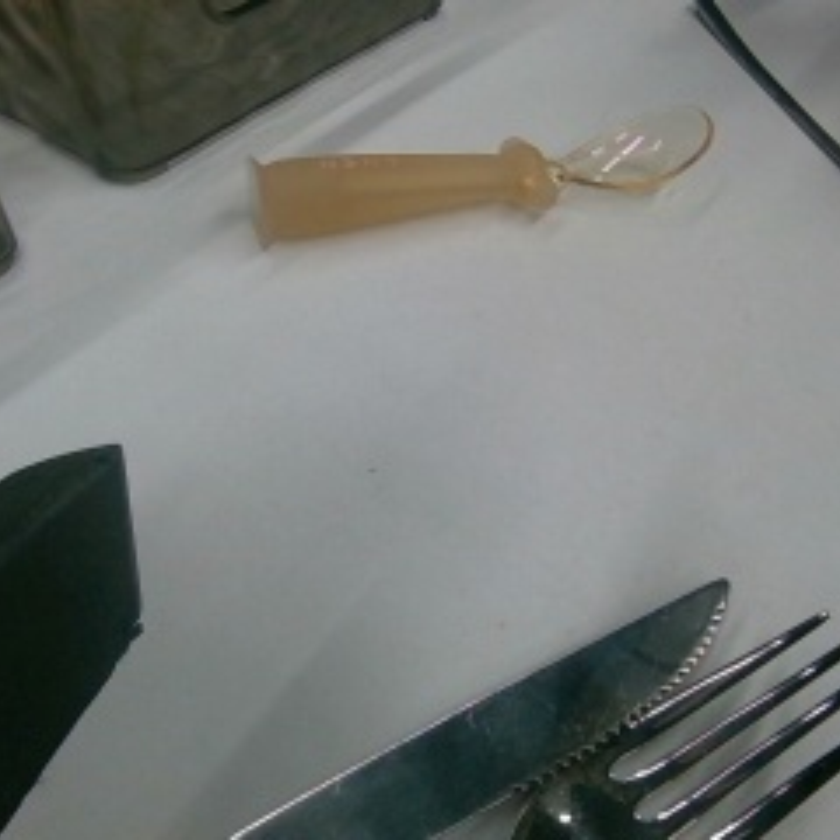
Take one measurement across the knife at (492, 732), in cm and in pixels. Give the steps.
True span ≈ 1.4 cm
Edge pixels: (476, 701), (521, 784)
Span in the image = √((521 − 476)² + (784 − 701)²) = 94 px
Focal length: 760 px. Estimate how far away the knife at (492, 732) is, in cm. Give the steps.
Distance = focal length × true span / span in the image = 760 × 1.4 / 94 = 11.3 cm
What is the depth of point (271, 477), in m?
0.15
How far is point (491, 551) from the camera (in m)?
0.14
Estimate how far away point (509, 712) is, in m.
0.12
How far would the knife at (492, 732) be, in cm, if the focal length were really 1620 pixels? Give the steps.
Distance = focal length × true span / span in the image = 1620 × 1.4 / 94 = 24.1 cm
